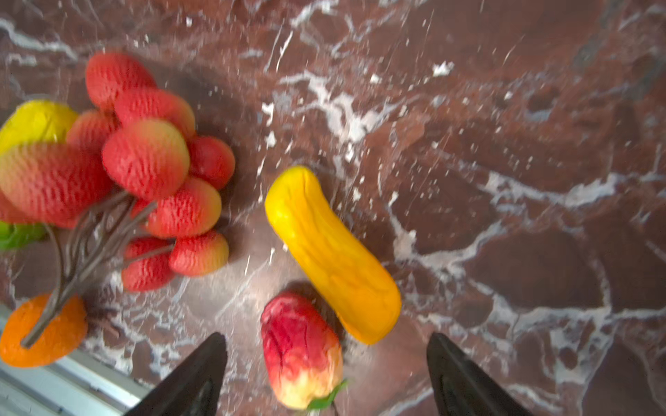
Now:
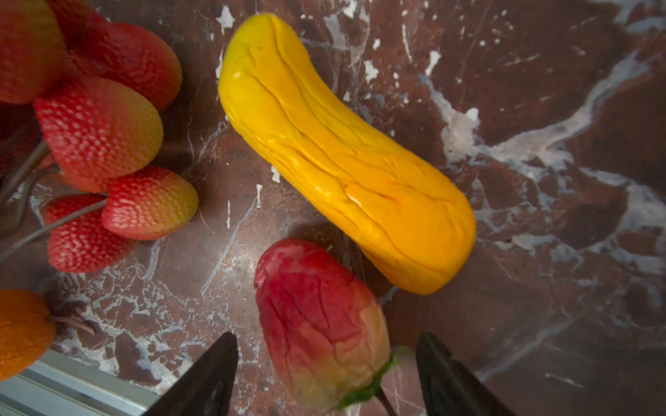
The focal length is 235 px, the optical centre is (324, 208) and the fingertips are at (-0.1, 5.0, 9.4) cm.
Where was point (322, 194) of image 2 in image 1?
[316, 276]
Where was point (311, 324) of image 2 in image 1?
[297, 353]
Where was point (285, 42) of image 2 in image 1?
[309, 188]
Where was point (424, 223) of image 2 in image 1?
[369, 304]
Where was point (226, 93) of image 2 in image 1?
[272, 210]
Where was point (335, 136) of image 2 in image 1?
[329, 245]
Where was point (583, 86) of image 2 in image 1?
[473, 233]
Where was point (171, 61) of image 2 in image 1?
[231, 162]
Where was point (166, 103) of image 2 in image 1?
[222, 187]
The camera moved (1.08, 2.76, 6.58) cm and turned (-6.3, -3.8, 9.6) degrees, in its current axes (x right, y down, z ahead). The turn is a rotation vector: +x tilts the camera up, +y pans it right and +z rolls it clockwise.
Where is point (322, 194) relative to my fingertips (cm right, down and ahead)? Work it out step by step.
Same point in image 1: (316, 276)
Lens distortion: small, but non-square pixels can throw off triangulation
Depth by eye ~ 8.2 cm
Right of the camera = (x - centre x) * depth / focal length = (322 - 324) * 8.2 / 235 = -0.1 cm
Down from the camera = (y - centre y) * depth / focal length = (194 - 208) * 8.2 / 235 = -0.5 cm
From the fingertips = (right, down, depth) - fingertips = (-0.1, -0.5, 8.2) - (-0.1, 5.0, 9.4) = (0.0, -5.5, -1.2) cm
If I closed now, would that point be between the fingertips? no
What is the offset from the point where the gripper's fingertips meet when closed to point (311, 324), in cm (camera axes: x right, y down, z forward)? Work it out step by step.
Same point in image 1: (297, 353)
Lens distortion: small, but non-square pixels can throw off triangulation
Depth by eye ~ 8.5 cm
Right of the camera ~ -0.5 cm
Down from the camera ~ 3.9 cm
From the fingertips = (right, down, depth) - fingertips = (-0.5, 3.9, 8.5) - (-0.1, 5.0, 9.4) = (-0.4, -1.1, -0.9) cm
If I closed now, would that point be between the fingertips? maybe
